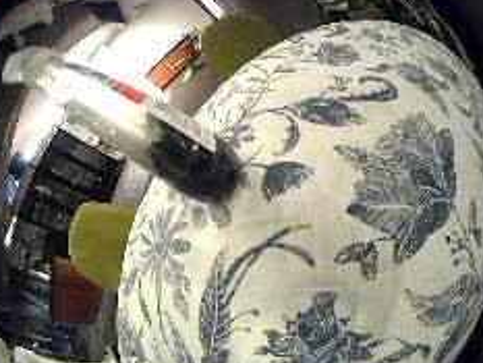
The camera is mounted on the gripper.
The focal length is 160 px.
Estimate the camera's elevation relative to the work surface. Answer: 10.6 cm
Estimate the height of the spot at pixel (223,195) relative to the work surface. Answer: 0.0 cm
